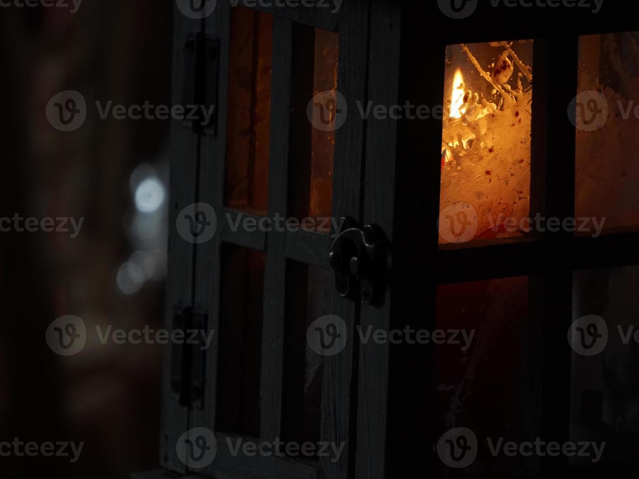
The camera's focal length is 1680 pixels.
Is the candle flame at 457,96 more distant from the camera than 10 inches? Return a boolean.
True
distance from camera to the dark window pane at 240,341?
The estimated depth of the dark window pane at 240,341 from the camera is 56.3 centimeters.
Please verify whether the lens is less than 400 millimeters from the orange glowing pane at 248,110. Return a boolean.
False
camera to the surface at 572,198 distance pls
From the viewpoint of this photo, the surface at 572,198 is 53.0 centimeters away.
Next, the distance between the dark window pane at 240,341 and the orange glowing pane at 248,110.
The dark window pane at 240,341 and the orange glowing pane at 248,110 sit about 7.7 centimeters from each other.
